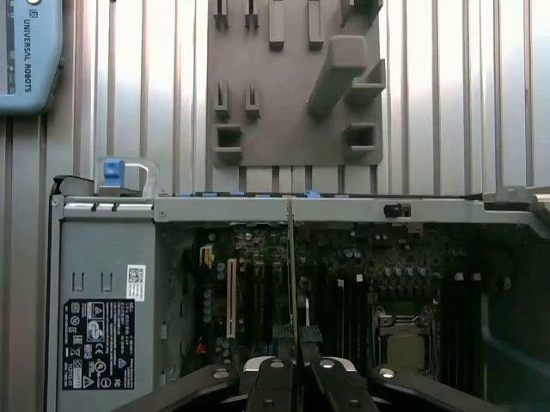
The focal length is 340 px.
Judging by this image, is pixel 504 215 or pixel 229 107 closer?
pixel 504 215

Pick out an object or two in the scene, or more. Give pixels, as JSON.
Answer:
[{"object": "ram", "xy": [292, 275]}]

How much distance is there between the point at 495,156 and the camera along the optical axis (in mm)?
420

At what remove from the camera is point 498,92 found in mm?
423

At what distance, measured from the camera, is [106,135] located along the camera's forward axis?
1.324 feet

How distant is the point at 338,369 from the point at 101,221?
0.642 ft

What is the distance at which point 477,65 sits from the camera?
0.423 m

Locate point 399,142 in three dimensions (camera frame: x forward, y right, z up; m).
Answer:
(0.417, 0.154, 0.084)

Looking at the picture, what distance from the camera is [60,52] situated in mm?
374

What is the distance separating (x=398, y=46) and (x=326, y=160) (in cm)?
17.2

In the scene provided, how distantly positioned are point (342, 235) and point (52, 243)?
0.920ft

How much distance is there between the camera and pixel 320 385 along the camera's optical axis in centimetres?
10.2

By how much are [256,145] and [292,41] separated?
13.4 cm

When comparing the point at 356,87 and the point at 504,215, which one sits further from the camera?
the point at 356,87

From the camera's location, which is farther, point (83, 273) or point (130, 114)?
point (130, 114)

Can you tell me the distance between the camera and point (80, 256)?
0.238 metres

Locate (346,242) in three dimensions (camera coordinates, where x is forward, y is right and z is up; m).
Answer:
(0.391, 0.084, -0.036)

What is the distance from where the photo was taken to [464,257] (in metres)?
0.394
